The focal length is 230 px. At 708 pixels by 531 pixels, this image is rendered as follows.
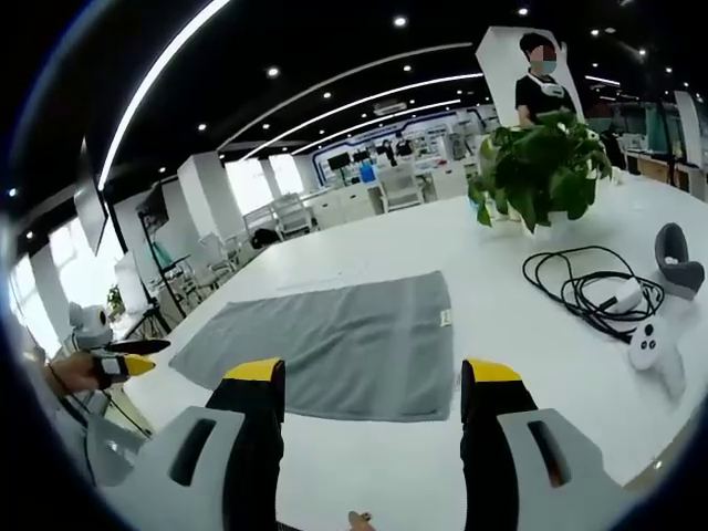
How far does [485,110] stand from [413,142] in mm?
2552

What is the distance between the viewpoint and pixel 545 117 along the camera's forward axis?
311mm

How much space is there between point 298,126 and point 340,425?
5990 millimetres

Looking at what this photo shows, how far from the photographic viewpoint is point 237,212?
4513 millimetres

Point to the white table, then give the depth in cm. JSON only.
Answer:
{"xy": [532, 366], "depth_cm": 21.8}

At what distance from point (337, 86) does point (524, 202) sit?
4777 millimetres

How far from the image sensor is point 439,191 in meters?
2.61

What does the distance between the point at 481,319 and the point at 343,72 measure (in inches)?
167.18

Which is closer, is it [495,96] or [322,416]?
[322,416]

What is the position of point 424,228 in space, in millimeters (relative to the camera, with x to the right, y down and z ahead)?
(200, -104, 795)

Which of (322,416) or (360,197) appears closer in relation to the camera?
(322,416)

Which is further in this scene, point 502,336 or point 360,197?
point 360,197

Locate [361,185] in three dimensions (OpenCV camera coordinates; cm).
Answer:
(-7.7, -104.8, 325.9)

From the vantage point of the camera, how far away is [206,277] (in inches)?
112.04

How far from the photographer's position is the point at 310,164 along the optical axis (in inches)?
236.52

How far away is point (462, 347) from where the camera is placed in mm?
297

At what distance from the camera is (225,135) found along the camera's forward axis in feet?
12.14

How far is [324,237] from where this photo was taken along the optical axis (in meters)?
1.12
